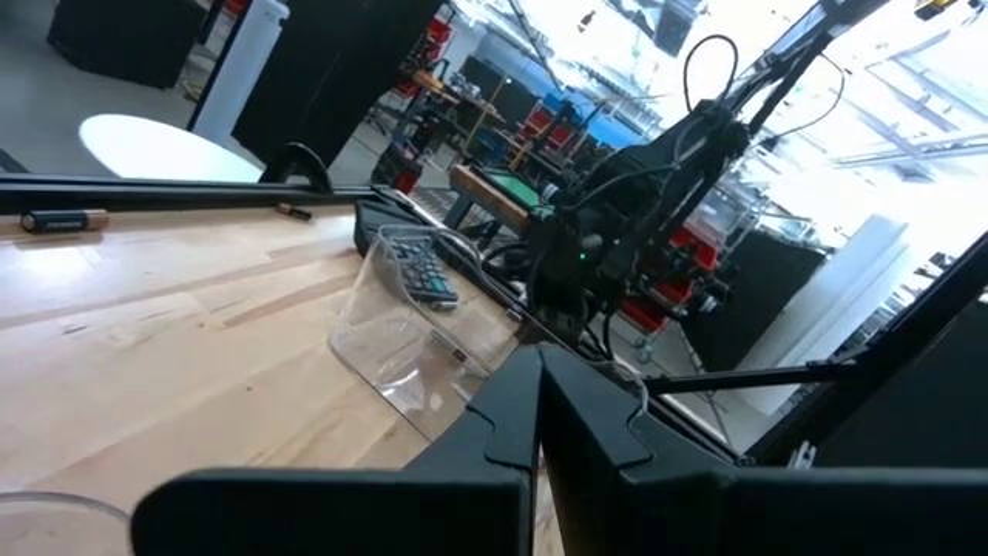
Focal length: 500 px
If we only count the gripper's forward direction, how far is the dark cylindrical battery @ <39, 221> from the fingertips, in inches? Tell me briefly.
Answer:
Around 8.7in to go.
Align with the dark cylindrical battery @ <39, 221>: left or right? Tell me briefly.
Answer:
Left!
